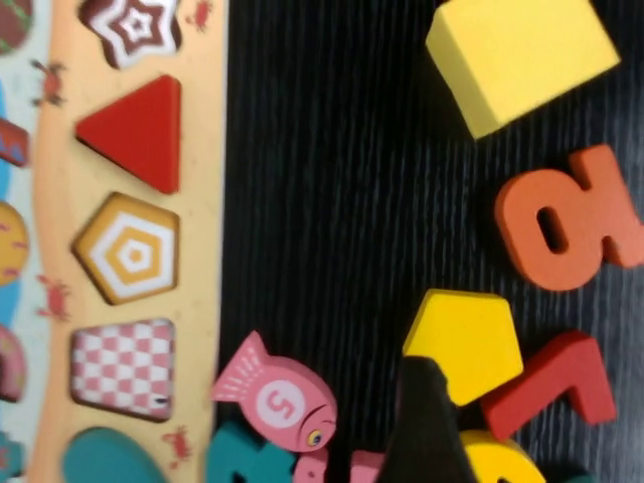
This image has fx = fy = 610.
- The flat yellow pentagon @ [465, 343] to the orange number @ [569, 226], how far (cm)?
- About 4.4 cm.
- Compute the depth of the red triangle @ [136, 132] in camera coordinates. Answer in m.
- I'd estimate 0.185 m.
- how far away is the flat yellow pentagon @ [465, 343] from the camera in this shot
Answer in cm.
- The depth is 17.2 cm.
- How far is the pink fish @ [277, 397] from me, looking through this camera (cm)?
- 18.5 cm, roughly.
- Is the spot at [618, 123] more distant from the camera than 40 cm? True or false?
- false
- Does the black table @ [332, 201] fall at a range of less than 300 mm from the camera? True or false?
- true
